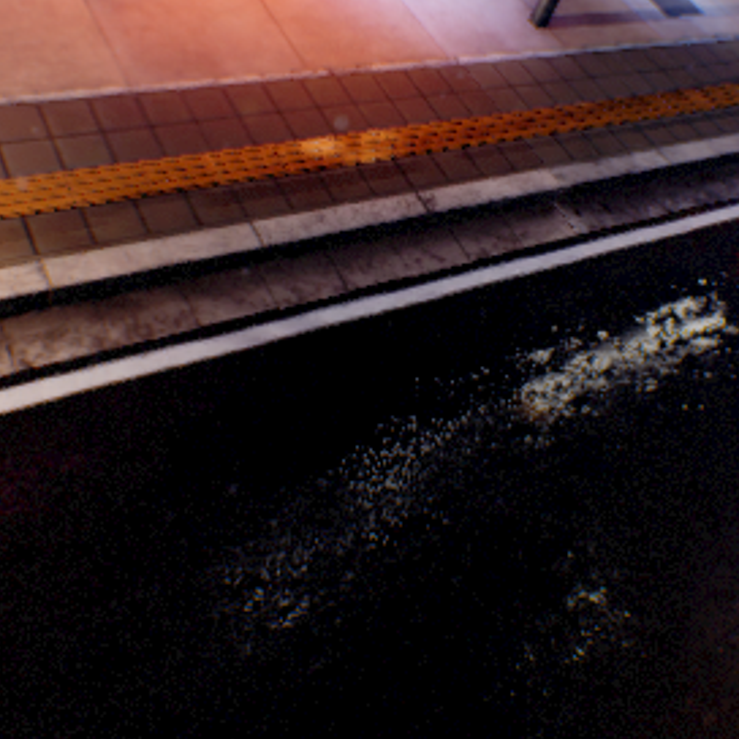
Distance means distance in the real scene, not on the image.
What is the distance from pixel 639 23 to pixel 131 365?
23.4 ft

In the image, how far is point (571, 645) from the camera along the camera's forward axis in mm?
5085

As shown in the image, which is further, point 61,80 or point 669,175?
point 669,175

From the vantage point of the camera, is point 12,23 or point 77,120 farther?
point 12,23

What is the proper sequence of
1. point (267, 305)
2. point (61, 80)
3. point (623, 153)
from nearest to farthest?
point (267, 305) < point (61, 80) < point (623, 153)

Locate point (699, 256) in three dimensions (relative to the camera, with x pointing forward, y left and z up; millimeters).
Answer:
(7425, -2901, 1018)

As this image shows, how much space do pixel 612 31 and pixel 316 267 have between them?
5.12 metres

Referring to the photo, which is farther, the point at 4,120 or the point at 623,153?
the point at 623,153

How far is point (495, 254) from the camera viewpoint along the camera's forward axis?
6.72 meters

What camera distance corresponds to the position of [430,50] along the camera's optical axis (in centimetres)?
777

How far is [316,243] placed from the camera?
6099 millimetres

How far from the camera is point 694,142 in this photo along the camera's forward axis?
8.09 m

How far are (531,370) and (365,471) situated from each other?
153cm

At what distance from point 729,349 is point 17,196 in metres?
5.35

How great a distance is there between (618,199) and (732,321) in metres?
1.45

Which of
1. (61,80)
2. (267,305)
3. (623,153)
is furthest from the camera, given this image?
(623,153)

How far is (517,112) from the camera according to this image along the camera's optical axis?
7563 mm

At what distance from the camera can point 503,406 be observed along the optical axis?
5.90 m

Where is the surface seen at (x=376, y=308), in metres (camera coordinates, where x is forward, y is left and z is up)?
(6.09, -0.06, 0.46)

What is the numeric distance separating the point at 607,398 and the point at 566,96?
3308 mm

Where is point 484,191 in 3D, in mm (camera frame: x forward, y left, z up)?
(6801, -937, 1456)

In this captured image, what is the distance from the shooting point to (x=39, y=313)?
5.31 m

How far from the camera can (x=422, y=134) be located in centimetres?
699
